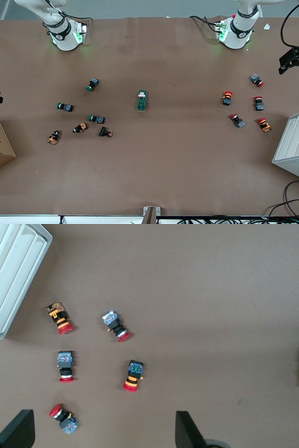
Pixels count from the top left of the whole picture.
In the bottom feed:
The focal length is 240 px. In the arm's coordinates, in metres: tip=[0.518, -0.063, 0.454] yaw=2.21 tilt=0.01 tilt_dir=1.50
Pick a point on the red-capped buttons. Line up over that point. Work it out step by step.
Red-capped buttons: at (129, 374)
Spot straight below the gripper: (114, 341)
Error right in the picture ≈ 0.035 m
Error up in the picture ≈ -0.083 m
Picture right, in the arm's axes = (cos(yaw), sin(yaw)) = (cos(2.21), sin(2.21)) = (-0.597, 0.803)
Picture up, in the arm's axes = (-sin(yaw), cos(yaw)) = (-0.803, -0.597)
Move = error right · picture right + error up · picture up = 0.035 · (-0.597, 0.803) + (-0.083) · (-0.803, -0.597) = (0.046, 0.078) m
Goal = tip + move = (0.518, -0.063) + (0.046, 0.078) = (0.564, 0.015) m
Distance to move = √(0.046² + 0.078²) = 0.091 m
Already lined up (within 0.02 m)? 0.091 ≥ 0.02, so no
